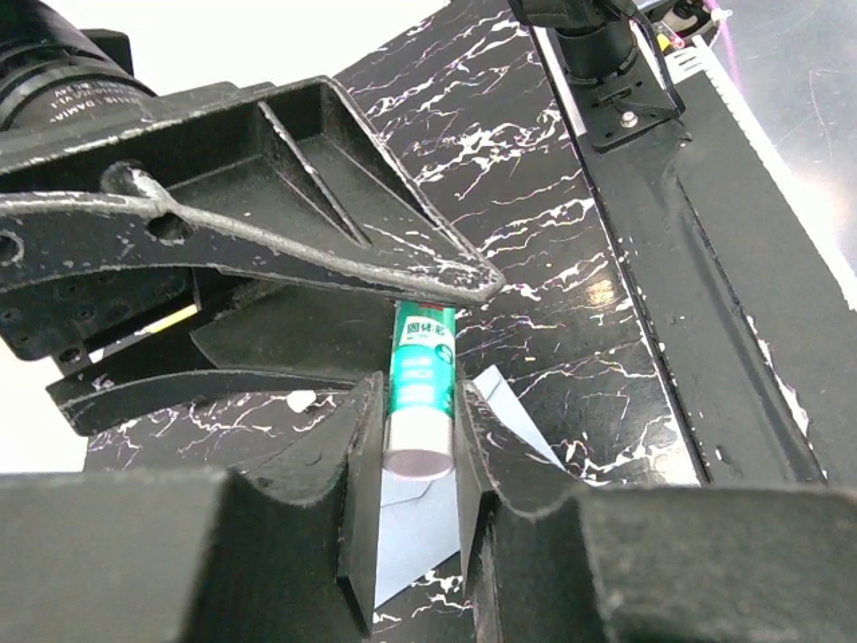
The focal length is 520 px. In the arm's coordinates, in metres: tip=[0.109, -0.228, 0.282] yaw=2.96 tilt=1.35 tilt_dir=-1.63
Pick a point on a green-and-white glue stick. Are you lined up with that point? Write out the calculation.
Green-and-white glue stick: pixel (418, 452)
Going straight down, the gripper lands at: (423, 394)
Gap right in the image ≈ 0.003 m
Gap up in the image ≈ -0.019 m
Image right, in the arm's axes = (cos(yaw), sin(yaw)) = (cos(2.96), sin(2.96)) = (-0.984, 0.181)
Image up, in the arm's axes = (-sin(yaw), cos(yaw)) = (-0.181, -0.984)
Move = gap right × image right + gap up × image up = 0.003 × (-0.984, 0.181) + (-0.019) × (-0.181, -0.984) = (0.000, 0.019) m
New position = tip + move = (0.109, -0.228) + (0.000, 0.019) = (0.109, -0.209) m
Distance to move = √(0.000² + 0.019²) = 0.019 m
Lined up (within 0.02 m)? 0.019 < 0.02, so yes
